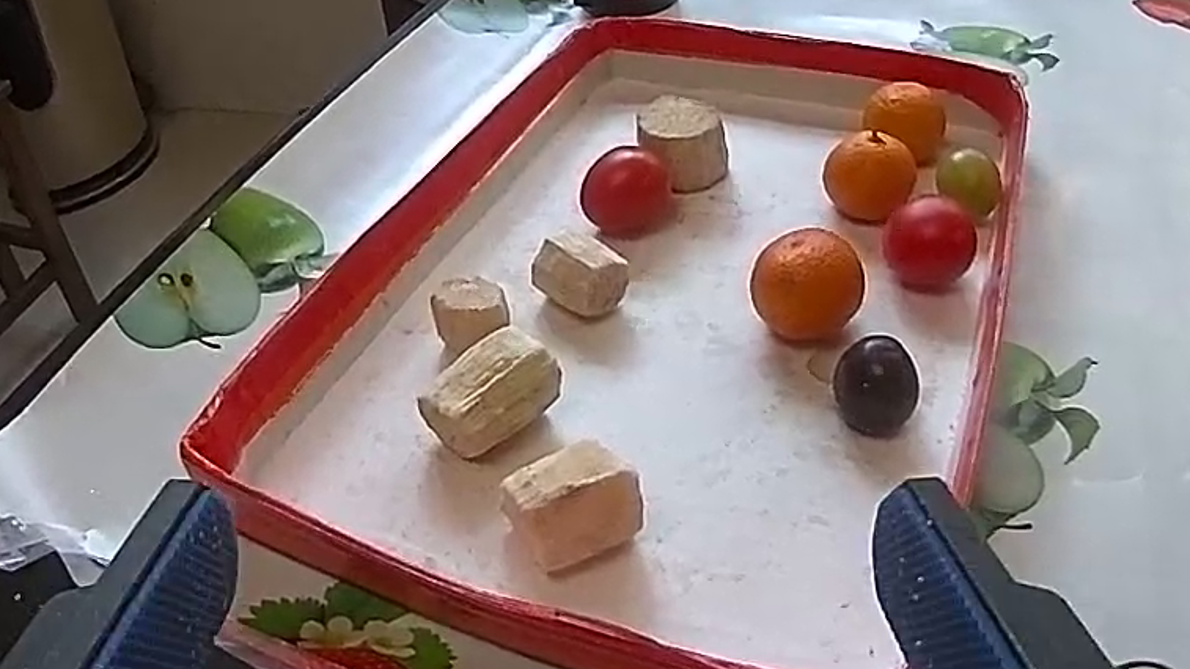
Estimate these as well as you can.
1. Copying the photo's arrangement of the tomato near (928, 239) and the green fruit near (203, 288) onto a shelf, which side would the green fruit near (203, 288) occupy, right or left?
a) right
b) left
b)
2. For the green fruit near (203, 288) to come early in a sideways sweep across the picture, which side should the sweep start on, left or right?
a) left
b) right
a)
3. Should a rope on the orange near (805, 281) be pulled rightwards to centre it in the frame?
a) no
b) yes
a)
